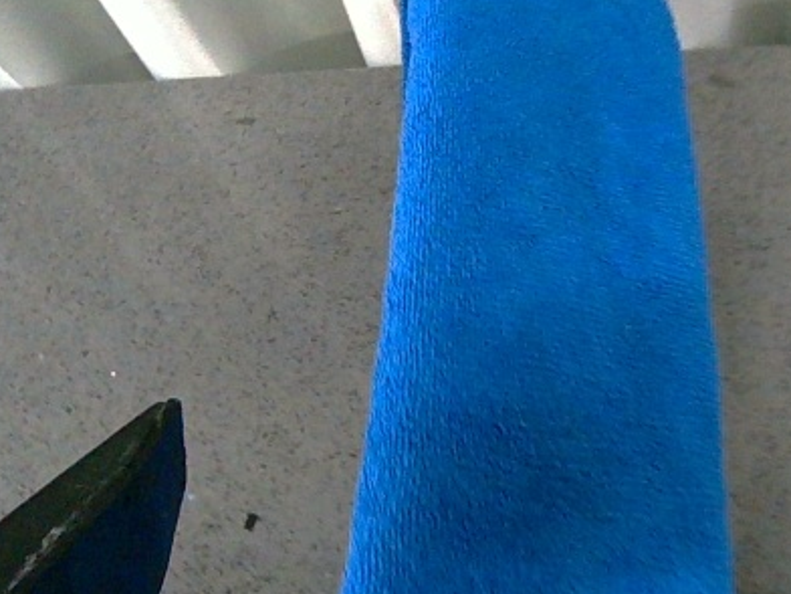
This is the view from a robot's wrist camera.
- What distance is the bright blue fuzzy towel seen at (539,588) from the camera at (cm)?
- 19.5 centimeters
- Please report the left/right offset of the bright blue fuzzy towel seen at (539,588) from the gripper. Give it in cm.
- Right 1.8 centimeters
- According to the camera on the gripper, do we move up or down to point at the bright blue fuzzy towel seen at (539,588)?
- Down
